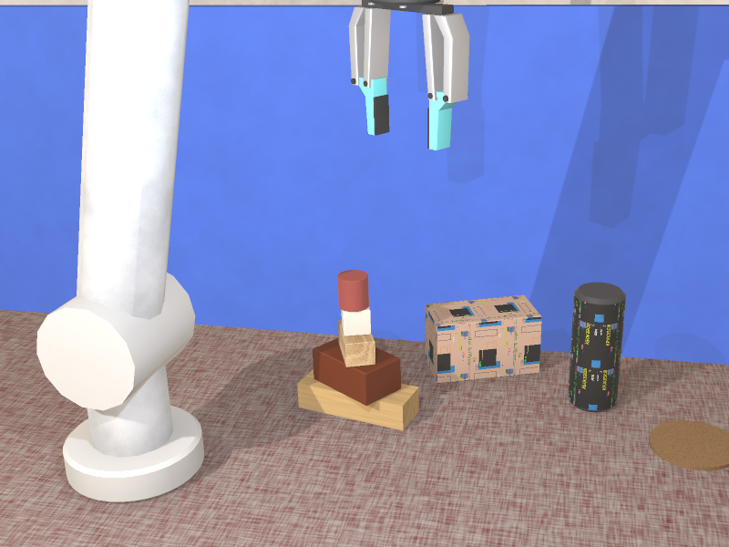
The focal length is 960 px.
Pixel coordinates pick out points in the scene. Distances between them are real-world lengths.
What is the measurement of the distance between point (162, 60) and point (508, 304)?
52.9cm

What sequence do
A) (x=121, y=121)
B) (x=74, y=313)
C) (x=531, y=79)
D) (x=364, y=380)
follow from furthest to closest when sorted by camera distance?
(x=531, y=79) → (x=364, y=380) → (x=74, y=313) → (x=121, y=121)

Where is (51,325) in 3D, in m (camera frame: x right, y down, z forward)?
(-0.281, 0.047, 0.859)

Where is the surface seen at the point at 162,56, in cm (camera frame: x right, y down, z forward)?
(-16.2, -17.3, 76.6)

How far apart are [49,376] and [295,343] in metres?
0.387

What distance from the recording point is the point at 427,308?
1.122m

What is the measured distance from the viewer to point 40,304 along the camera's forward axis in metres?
1.651

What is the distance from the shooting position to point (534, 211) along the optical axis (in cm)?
139.2

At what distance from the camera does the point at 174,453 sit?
0.919m

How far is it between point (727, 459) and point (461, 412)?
0.896ft

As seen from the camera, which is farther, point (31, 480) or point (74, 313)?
point (31, 480)

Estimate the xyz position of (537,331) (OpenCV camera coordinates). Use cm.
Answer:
(19.9, 6.7, 110.0)

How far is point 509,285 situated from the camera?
4.738 feet

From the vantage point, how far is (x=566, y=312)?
1.440 metres

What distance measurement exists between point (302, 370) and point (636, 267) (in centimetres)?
54.4

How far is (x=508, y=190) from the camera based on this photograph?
1.389 m

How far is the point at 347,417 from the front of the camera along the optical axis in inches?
40.87

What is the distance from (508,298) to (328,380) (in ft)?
0.822

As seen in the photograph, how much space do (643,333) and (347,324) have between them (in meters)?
0.608

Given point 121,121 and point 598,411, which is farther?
point 598,411

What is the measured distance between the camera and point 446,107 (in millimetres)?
700

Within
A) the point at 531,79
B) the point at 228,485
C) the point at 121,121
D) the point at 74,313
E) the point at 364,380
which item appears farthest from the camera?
the point at 531,79

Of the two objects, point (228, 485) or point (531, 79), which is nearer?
point (228, 485)
